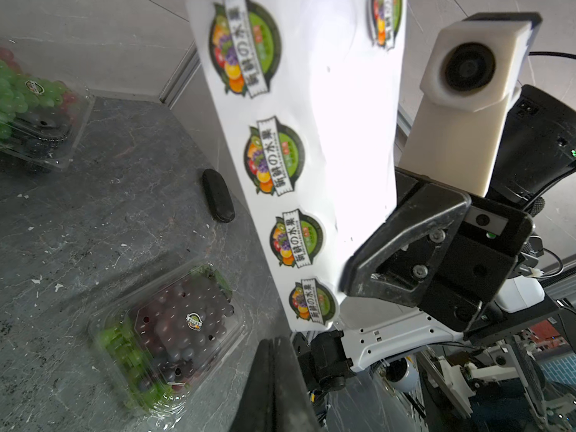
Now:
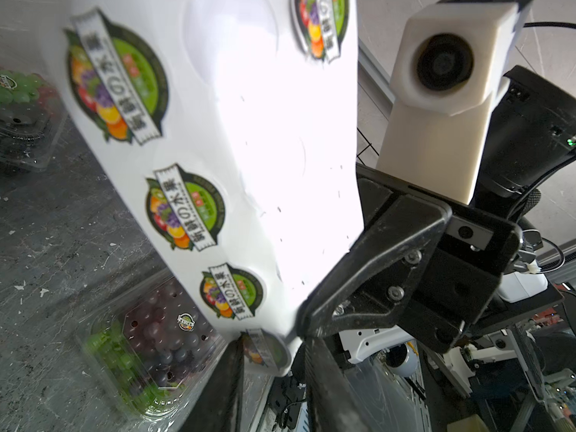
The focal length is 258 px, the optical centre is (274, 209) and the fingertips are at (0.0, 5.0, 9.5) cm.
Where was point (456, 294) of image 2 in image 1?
[474, 275]
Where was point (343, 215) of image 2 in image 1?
[379, 188]
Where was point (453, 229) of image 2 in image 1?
[472, 217]
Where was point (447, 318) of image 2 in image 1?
[466, 297]
